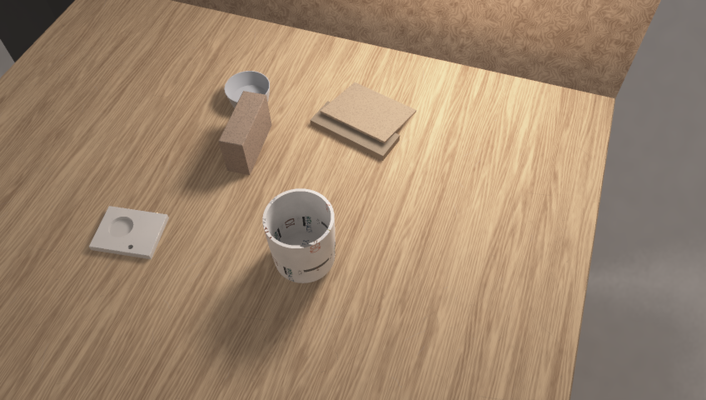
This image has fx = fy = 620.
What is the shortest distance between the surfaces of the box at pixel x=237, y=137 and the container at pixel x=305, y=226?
11.4 centimeters
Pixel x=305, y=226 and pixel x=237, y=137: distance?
15.2 centimeters
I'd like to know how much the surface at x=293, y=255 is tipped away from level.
89 degrees
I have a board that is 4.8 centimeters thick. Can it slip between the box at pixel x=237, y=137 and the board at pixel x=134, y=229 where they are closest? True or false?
true
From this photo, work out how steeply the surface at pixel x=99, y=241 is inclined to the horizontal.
0 degrees
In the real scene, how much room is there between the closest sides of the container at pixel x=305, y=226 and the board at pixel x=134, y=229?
15.4 centimeters
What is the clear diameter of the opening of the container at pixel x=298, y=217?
7.6 centimeters
